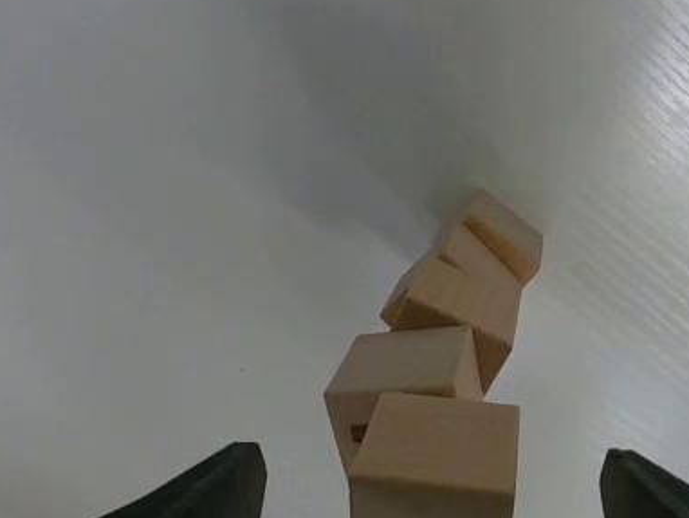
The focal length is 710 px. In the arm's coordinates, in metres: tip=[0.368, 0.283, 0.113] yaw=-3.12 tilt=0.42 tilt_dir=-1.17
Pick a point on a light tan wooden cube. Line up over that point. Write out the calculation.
Light tan wooden cube: at (440, 295)
Going straight down, the gripper lands at: (427, 460)
Error right in the image: about -0.005 m
Error up in the image: about 0.018 m
Image right, in the arm's axes = (cos(yaw), sin(yaw)) = (cos(-3.12), sin(-3.12)) = (-1.000, -0.022)
Image up, in the arm's axes = (-sin(yaw), cos(yaw)) = (0.022, -1.000)
Move = error right * image right + error up * image up = -0.005 * (-1.000, -0.022) + 0.018 * (0.022, -1.000) = (0.005, -0.018) m
Target = tip + move = (0.368, 0.283) + (0.005, -0.018) = (0.373, 0.265) m
Length of the move = sqrt(0.005^2 + (-0.018)^2) = 0.019 m
Lined up already (within 0.02 m)? 0.019 < 0.02, so yes
